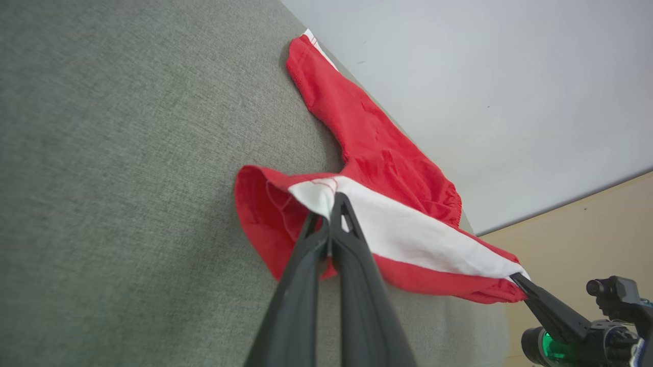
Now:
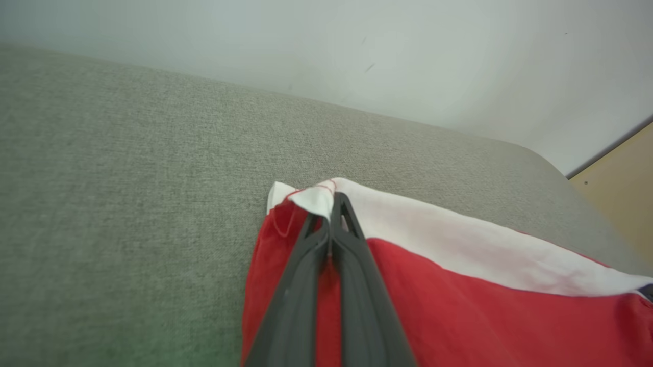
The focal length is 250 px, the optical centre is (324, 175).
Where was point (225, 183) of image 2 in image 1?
[265, 13]
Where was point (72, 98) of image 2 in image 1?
out of view
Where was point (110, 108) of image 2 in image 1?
out of view
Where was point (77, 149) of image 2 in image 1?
out of view
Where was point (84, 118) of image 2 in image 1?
out of view
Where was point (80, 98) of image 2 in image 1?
out of view
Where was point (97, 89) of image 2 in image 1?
out of view
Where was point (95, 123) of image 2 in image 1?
out of view
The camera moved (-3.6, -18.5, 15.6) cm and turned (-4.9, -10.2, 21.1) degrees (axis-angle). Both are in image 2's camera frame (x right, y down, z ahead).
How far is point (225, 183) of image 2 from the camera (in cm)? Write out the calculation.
In image 1: (265, 13)
Lens distortion: small
With the camera's turn undone = (265, 13) rotated by (4.9, 10.2, -21.1) degrees = (249, 15)
Disparity in y = 15 − 183 = -168 px
Pixels from centre = 15 − 175 = -160 px
Depth = (focal length × move down − pixels from centre × move ahead) / disparity = (250 × (-18.5) − (-160) × 15.6) / (-168) = (-4625 − (-2496)) / (-168) = -2129 / (-168) = 12.7 cm
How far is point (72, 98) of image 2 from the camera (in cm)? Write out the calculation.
In image 1: out of view, so can't triangulate
Depth ≈ 11.8 cm
